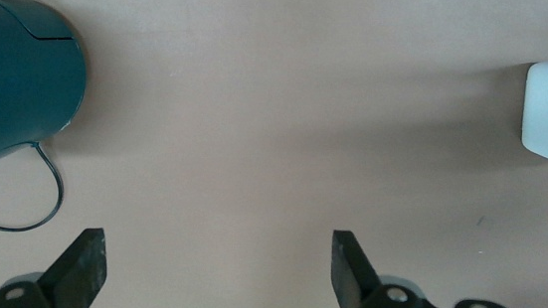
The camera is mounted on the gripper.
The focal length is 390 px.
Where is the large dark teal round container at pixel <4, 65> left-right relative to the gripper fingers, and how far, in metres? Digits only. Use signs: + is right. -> -0.246
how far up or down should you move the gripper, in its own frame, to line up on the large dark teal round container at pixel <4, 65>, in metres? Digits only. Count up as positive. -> 0.088
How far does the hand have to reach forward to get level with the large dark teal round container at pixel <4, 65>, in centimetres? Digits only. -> 25.5
